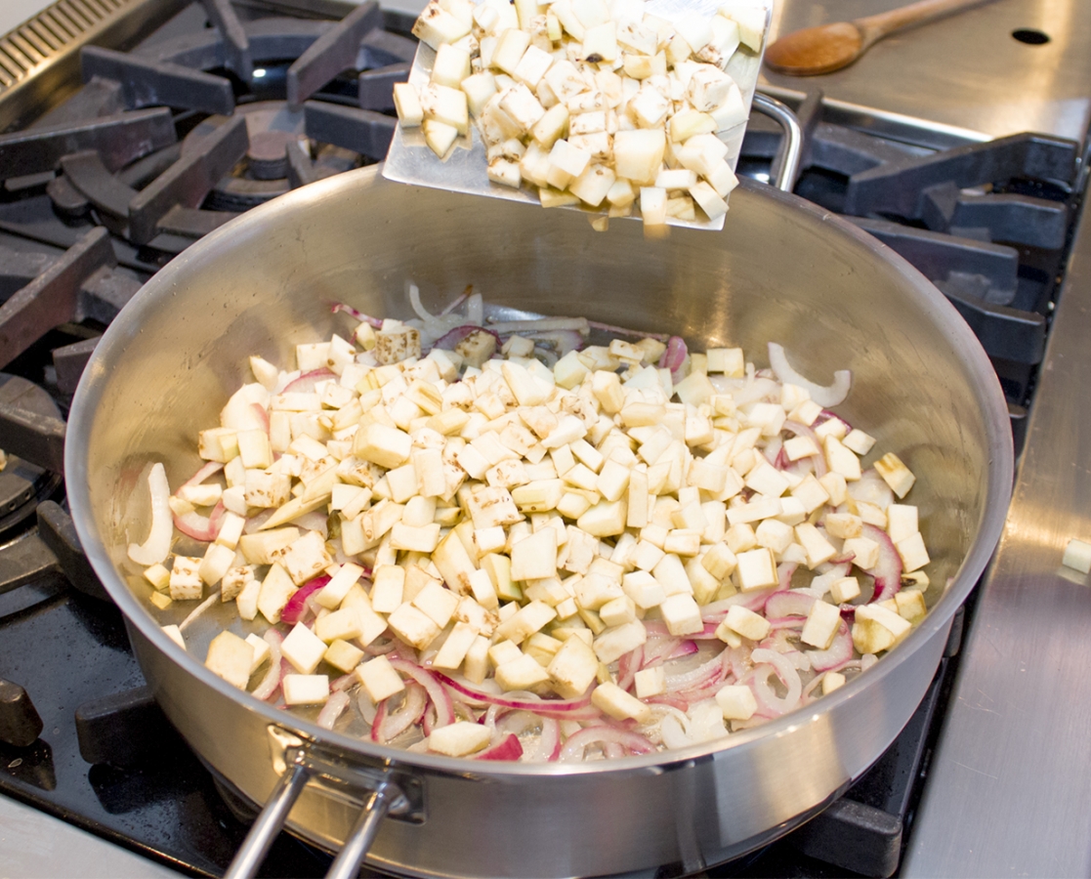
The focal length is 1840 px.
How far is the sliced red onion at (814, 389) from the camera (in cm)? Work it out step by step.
Edges: (768, 356), (850, 387)
True span ≈ 4.0 cm
Span in pixels = √((850 − 768)² + (387 − 356)²) = 88 px
Depth = focal length × true span ÷ span in pixels = 1840 × 4.0 ÷ 88 = 83.6 cm
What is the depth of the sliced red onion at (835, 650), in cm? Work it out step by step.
Edges: (812, 667), (851, 632)
True span ≈ 2.1 cm
Span in pixels = √((851 − 812)² + (667 − 632)²) = 52 px
Depth = focal length × true span ÷ span in pixels = 1840 × 2.1 ÷ 52 = 74.3 cm
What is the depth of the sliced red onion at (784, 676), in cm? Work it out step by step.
Edges: (773, 650), (773, 716)
True span ≈ 2.7 cm
Span in pixels = 716 − 650 = 66 px
Depth = focal length × true span ÷ span in pixels = 1840 × 2.7 ÷ 66 = 75.3 cm
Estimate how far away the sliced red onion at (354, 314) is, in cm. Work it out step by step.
Edges: (333, 306), (382, 325)
True span ≈ 2.5 cm
Span in pixels = √((382 − 333)² + (325 − 306)²) = 53 px
Depth = focal length × true span ÷ span in pixels = 1840 × 2.5 ÷ 53 = 86.8 cm
